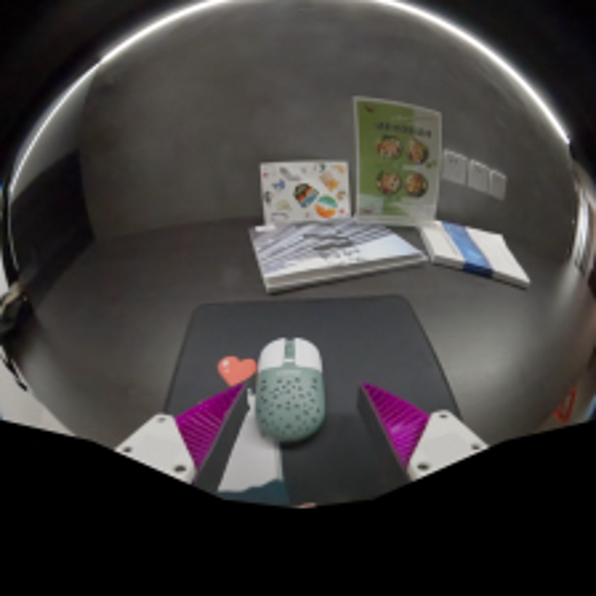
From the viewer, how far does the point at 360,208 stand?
49.8cm

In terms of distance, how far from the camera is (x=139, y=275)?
1.264 feet

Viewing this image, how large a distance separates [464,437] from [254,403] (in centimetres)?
18.1

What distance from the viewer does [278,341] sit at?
0.766ft

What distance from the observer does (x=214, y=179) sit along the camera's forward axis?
52.0 centimetres

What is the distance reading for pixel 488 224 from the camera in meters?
0.546

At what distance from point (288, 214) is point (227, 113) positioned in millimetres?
315

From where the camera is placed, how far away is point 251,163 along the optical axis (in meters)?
0.499

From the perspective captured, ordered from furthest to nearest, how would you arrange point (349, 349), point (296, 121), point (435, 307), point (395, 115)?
point (296, 121), point (395, 115), point (435, 307), point (349, 349)

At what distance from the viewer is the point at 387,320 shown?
28.4 centimetres

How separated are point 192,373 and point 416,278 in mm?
367

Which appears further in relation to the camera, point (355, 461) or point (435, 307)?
point (435, 307)

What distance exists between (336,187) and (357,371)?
1.464 ft

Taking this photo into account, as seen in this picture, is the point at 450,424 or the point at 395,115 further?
the point at 395,115

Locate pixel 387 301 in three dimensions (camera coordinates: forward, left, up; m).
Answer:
(0.313, -0.125, -0.007)

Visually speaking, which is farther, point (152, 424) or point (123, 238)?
point (123, 238)

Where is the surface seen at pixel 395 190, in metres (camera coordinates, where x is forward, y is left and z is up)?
(0.462, -0.222, 0.246)

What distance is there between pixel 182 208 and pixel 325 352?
1.865ft

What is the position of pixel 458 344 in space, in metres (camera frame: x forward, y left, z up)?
(0.247, -0.211, -0.062)

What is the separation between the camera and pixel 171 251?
1.501ft

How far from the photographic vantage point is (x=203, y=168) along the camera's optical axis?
0.499 metres

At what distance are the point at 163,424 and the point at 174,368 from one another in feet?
0.525

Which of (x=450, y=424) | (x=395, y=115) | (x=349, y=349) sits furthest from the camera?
(x=395, y=115)
